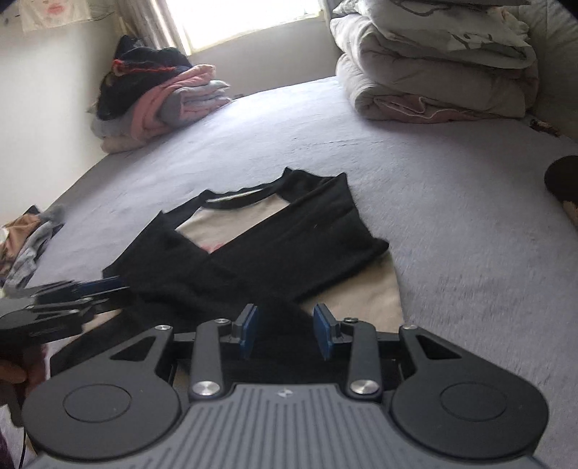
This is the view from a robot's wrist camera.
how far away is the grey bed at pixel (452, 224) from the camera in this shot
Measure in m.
0.245 meters

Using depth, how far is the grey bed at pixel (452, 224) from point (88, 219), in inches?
31.1 inches

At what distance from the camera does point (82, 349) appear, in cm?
23.0 centimeters

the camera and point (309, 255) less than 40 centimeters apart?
Yes

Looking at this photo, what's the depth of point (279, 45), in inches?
72.6 inches

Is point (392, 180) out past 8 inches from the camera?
Yes

